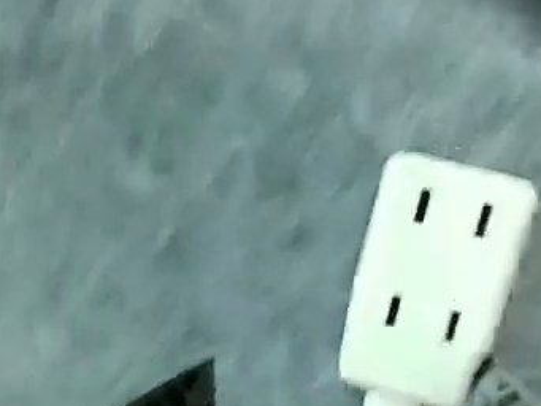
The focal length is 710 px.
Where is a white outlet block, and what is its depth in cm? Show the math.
Location: (441, 284)
Endpoints: (403, 395), (466, 165)
Size in pixels = sqrt((466 - 403)**2 + (395 - 165)**2) = 238 px
True size ~ 4.7 cm
Distance from the camera = focal length * true size / size in pixels = 710 * 4.7 / 238 = 14.0 cm
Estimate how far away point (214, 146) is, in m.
0.16
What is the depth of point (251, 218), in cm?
16.0
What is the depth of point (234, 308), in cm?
16.4
